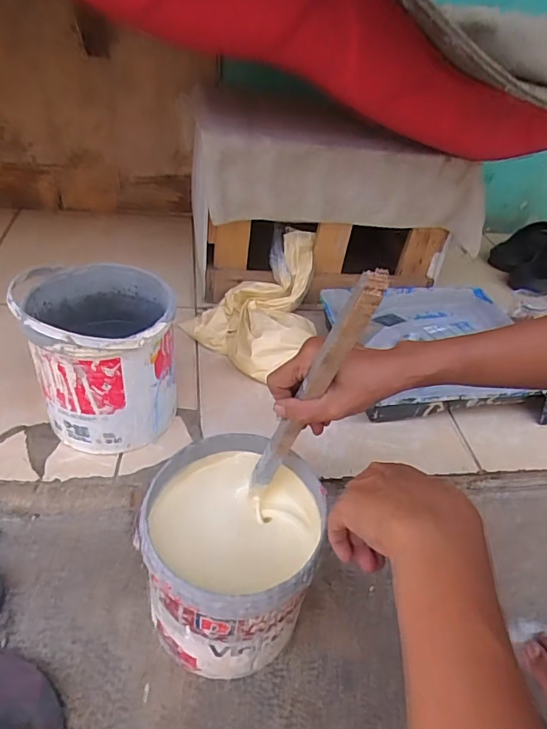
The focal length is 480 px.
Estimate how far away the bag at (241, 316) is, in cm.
84.3
